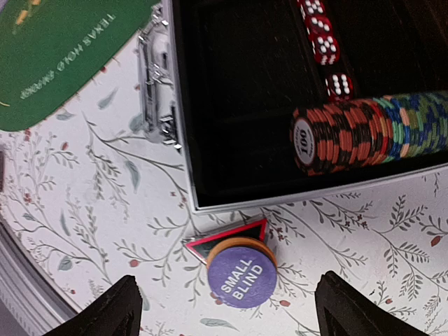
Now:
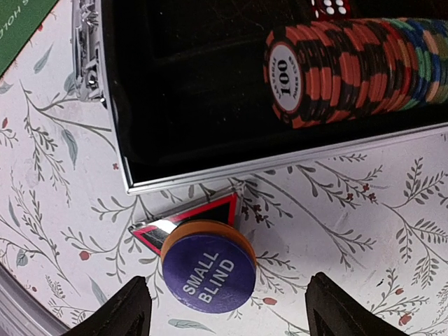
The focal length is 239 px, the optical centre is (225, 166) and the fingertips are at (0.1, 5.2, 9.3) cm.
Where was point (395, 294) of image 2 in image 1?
[385, 303]
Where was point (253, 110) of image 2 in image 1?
[280, 160]
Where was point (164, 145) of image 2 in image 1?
[219, 182]
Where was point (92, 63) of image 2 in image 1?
[167, 118]
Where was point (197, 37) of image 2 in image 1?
[243, 103]
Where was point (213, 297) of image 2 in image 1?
[243, 295]
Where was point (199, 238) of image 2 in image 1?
[238, 249]
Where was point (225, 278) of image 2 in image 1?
[254, 279]
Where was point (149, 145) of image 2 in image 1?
[211, 182]
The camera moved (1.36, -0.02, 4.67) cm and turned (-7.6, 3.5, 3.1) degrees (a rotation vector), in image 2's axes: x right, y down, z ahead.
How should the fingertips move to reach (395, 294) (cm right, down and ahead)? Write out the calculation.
In image 1: (385, 303)
Lens distortion: too large to triangulate
Depth ≈ 11.1 cm
Right of the camera ≈ 10.9 cm
Down from the camera ≈ 8.2 cm
From the fingertips = (right, down, depth) − fingertips = (10.9, 8.2, 11.1) − (0.1, 5.2, 9.3) = (10.8, 3.0, 1.8) cm
Between the fingers? no
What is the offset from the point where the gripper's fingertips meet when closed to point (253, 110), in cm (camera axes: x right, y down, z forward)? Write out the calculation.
In image 1: (280, 160)
Lens distortion: too large to triangulate
Depth ≈ 10.5 cm
Right of the camera = (x − centre x) × depth ÷ focal length = (253 − 225) × 10.5 ÷ 239 = 1.2 cm
Down from the camera = (y − centre y) × depth ÷ focal length = (110 − 166) × 10.5 ÷ 239 = -2.5 cm
From the fingertips = (right, down, depth) − fingertips = (1.2, -2.5, 10.5) − (0.1, 5.2, 9.3) = (1.1, -7.7, 1.2) cm
Between the fingers? no
